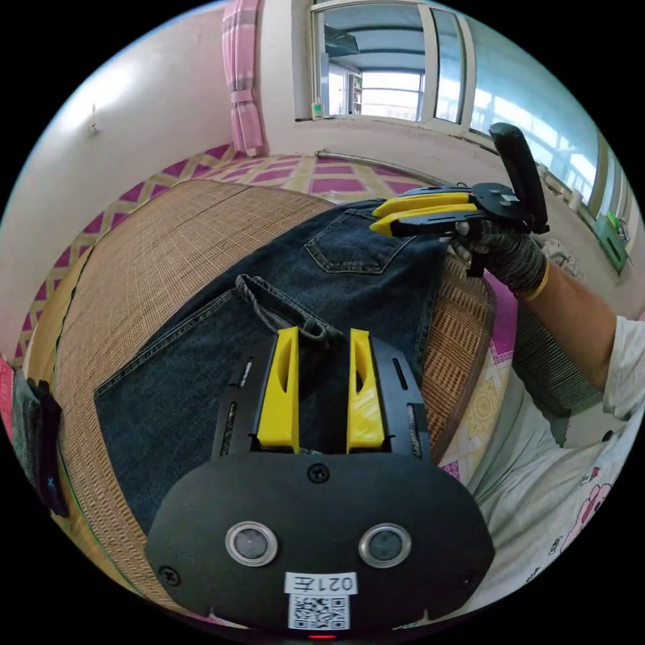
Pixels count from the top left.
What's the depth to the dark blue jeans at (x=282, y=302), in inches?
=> 8.0in
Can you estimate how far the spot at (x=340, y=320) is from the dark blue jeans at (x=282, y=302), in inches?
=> 2.6in
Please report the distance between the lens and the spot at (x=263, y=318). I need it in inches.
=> 7.6in
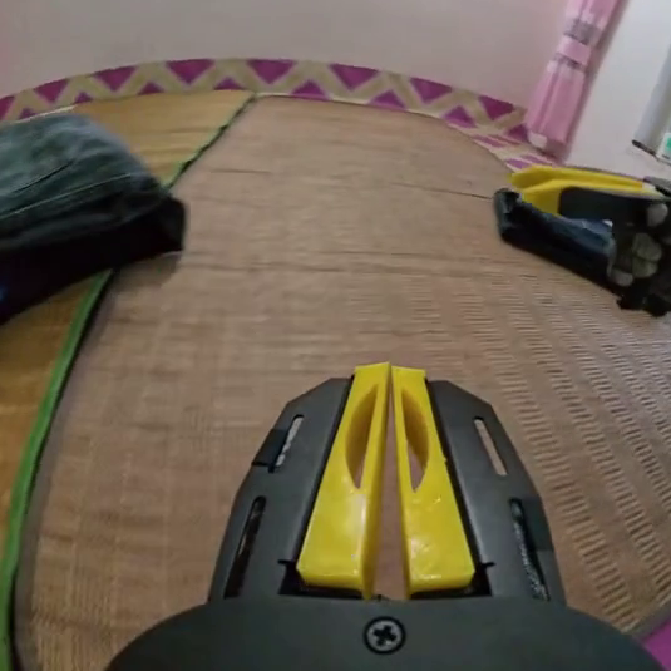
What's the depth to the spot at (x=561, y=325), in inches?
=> 15.5in
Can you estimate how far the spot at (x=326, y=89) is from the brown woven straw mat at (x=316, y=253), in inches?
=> 63.8in
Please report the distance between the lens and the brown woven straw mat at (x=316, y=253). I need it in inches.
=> 17.5in
